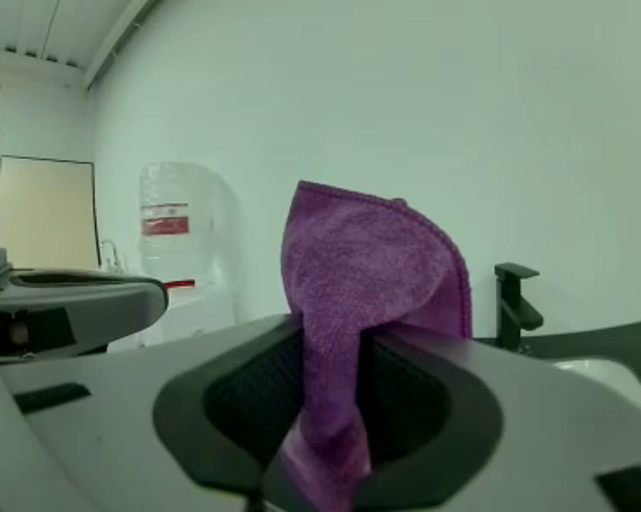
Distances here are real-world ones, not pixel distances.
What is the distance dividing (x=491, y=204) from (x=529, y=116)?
22.2 centimetres

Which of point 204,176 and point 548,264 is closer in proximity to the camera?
point 548,264

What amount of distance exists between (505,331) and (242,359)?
1.999 feet

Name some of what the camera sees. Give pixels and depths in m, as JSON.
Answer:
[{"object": "cloth", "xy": [367, 283], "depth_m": 0.096}]

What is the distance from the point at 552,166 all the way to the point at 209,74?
128.9cm

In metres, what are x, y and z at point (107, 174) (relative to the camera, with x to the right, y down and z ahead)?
(-1.805, -0.574, 1.774)

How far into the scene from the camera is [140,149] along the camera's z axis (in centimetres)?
135.3

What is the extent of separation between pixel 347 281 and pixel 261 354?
0.130 ft

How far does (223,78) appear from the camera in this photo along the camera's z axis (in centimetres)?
87.7

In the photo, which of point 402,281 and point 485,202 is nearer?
point 402,281

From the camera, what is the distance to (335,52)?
616mm

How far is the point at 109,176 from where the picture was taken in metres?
1.75

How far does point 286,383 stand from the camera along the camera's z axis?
98 millimetres

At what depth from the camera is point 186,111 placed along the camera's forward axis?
103.6 centimetres

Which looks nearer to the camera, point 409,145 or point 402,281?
point 402,281

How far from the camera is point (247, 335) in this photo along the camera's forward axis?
0.295 feet

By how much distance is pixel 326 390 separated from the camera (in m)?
0.10

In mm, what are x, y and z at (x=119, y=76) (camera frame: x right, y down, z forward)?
(-1794, -1426, 1574)
